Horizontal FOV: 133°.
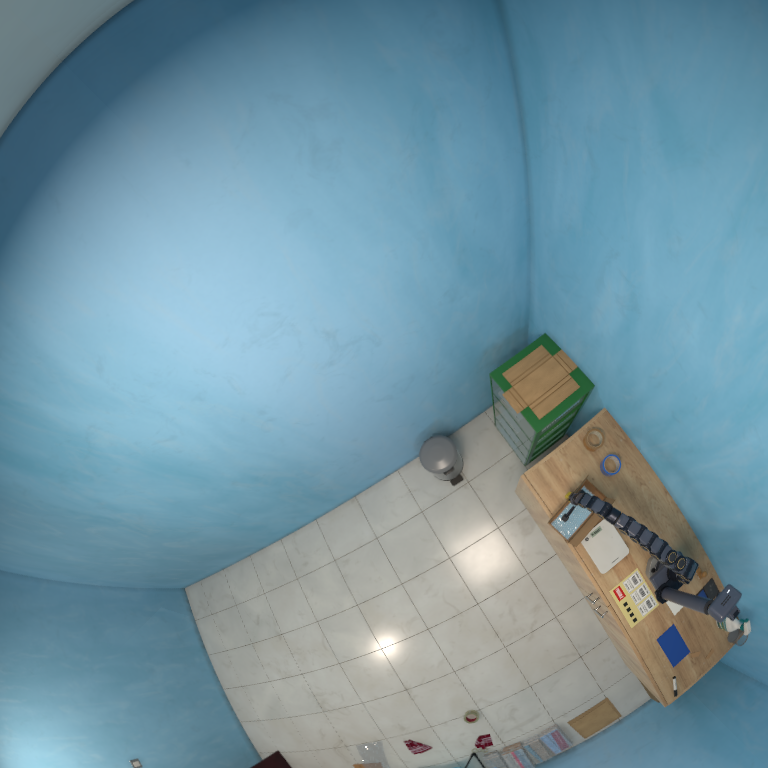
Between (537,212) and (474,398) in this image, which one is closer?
(537,212)

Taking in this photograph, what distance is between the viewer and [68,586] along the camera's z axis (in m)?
1.425

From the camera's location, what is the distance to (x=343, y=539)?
7.766 feet

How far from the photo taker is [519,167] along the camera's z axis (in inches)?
34.60

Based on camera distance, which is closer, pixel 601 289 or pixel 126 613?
pixel 601 289

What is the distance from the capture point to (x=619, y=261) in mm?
794

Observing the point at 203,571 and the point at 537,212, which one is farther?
the point at 203,571

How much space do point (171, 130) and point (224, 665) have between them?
3.830 meters

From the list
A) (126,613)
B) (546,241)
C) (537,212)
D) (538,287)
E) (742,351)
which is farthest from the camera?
(126,613)

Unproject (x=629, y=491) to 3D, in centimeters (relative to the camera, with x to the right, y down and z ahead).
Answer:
(114.8, 50.3, 119.1)

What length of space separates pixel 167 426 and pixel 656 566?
209.8 cm

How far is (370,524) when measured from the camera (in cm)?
235.3

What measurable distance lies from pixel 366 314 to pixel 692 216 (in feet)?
3.340

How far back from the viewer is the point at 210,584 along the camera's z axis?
2544 millimetres

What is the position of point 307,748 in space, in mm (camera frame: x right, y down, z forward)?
(-670, 3193, 1551)

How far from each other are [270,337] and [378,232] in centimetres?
45.3

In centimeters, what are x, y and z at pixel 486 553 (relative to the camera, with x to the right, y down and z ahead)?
(70.3, 116.3, 199.0)

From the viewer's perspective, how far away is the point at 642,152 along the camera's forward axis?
1.517 ft

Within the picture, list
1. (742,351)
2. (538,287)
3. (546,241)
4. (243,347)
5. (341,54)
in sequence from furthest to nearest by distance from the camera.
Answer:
(538,287) > (546,241) > (243,347) > (742,351) > (341,54)

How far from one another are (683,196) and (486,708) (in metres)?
2.891

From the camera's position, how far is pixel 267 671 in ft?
6.585

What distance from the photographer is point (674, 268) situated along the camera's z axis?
1.955 ft

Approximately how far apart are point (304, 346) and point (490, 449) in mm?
1710
